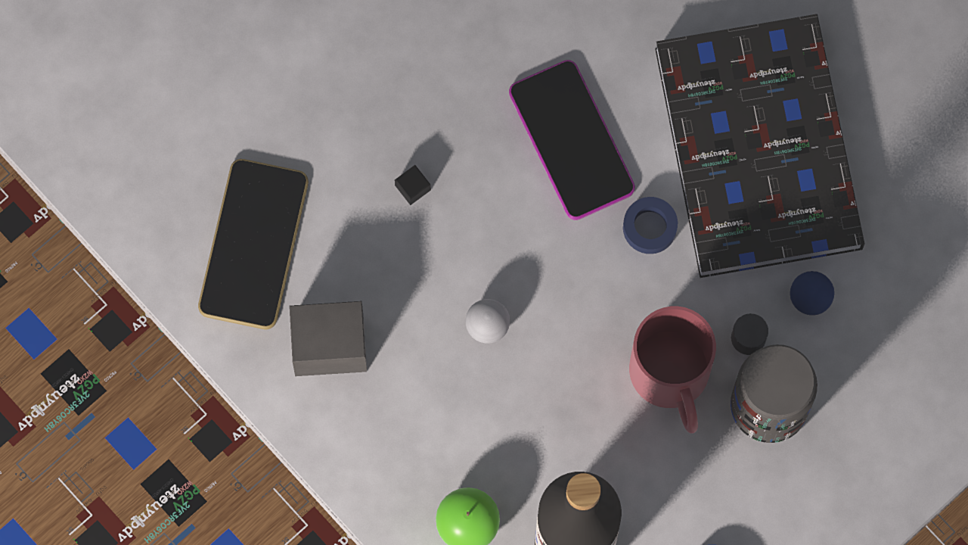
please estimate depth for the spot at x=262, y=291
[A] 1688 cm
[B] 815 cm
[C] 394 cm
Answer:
[C] 394 cm
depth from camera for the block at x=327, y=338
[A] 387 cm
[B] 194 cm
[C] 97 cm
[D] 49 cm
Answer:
[A] 387 cm
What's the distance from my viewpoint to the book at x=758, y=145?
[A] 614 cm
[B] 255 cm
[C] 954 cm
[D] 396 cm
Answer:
[D] 396 cm
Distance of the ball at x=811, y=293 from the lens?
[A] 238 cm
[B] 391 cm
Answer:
[B] 391 cm
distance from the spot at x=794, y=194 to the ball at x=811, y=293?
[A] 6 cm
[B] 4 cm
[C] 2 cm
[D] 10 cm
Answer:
[D] 10 cm
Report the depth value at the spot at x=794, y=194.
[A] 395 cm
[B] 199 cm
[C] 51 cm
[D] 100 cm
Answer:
[A] 395 cm
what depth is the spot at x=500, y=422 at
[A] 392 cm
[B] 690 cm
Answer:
[A] 392 cm
